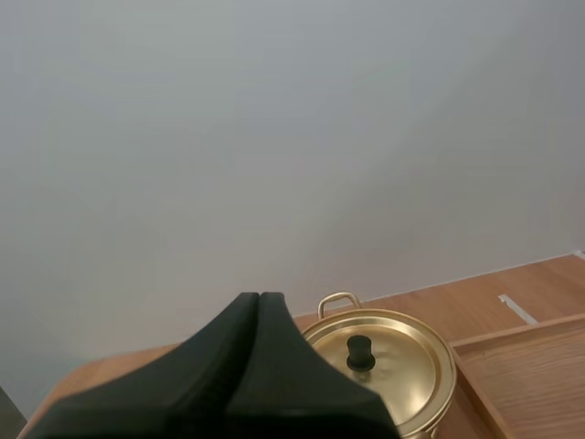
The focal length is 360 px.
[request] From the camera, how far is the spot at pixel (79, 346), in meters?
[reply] 0.547m
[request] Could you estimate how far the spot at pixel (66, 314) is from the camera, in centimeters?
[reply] 52.3cm
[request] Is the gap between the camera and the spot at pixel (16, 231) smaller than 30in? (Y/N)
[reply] Y
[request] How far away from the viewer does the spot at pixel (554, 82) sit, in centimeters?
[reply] 45.3cm
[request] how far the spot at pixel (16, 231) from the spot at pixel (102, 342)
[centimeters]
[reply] 20.5cm
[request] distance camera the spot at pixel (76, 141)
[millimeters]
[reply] 430mm
